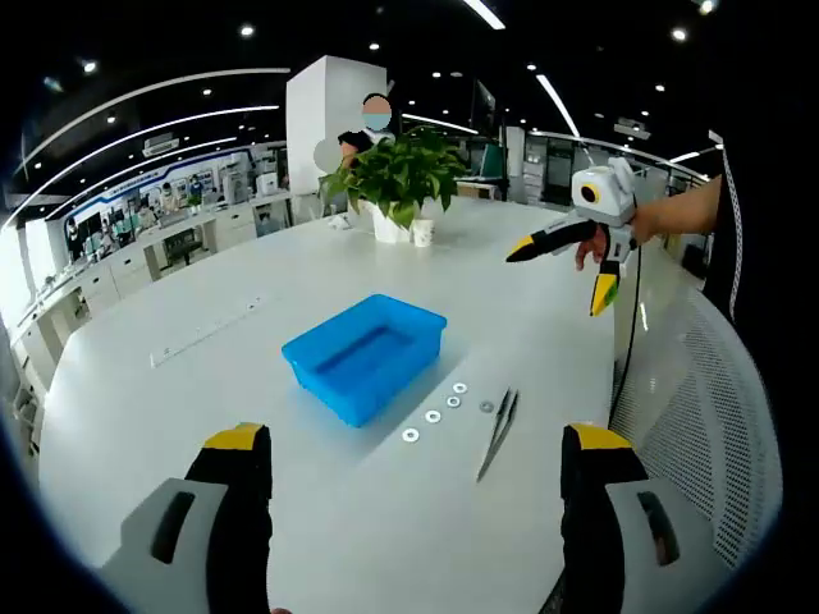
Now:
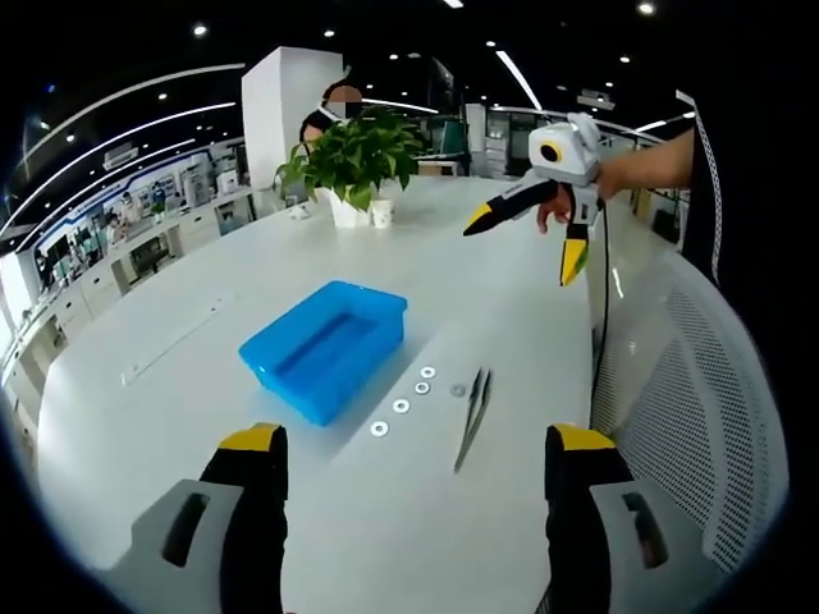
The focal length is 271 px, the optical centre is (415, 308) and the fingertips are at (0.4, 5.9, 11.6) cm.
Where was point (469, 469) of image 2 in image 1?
[491, 480]
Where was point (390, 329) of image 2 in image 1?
[428, 344]
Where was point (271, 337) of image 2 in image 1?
[314, 339]
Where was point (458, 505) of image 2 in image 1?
[477, 513]
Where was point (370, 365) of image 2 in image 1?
[407, 375]
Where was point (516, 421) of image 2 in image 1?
[538, 439]
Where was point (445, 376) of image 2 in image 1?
[476, 393]
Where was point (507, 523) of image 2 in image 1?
[520, 533]
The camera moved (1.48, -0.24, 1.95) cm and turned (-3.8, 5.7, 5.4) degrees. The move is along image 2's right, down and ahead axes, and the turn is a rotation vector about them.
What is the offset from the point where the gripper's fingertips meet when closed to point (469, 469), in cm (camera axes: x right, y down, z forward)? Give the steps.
Same point in image 1: (491, 480)
Lens distortion: too large to triangulate
Depth by eye ≈ 19.2 cm
Right of the camera ≈ 4.5 cm
Down from the camera ≈ 13.3 cm
Offset = (right, down, depth) − fingertips = (4.5, 13.3, 19.2) − (0.4, 5.9, 11.6) = (4.1, 7.4, 7.6) cm
Would closing now pinch that exact spot? no
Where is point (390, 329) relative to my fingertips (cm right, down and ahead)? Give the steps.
Same point in image 1: (428, 344)
Lens distortion: small
Without the rotation = (428, 344) rotated by (3.8, -5.7, -5.4) degrees = (404, 326)
Disparity in x = 404 − 390 = 14 px
Pixels from centre = 404 − 415 = -11 px
Depth = (focal length × move right − pixels from centre × move ahead) ÷ disparity = (271 × 1.48 − (-11) × 1.95) ÷ 14 = (401.08 − (-21.45)) ÷ 14 = 422.53 ÷ 14 = 30.2 cm
Right of the camera = (x − centre x) × depth ÷ focal length = (390 − 415) × 30.2 ÷ 271 = -2.8 cm
Down from the camera = (y − centre y) × depth ÷ focal length = (329 − 308) × 30.2 ÷ 271 = 2.3 cm
Offset = (right, down, depth) − fingertips = (-2.8, 2.3, 30.2) − (0.4, 5.9, 11.6) = (-3.2, -3.6, 18.6) cm
Would closing now pinch that exact spot? no
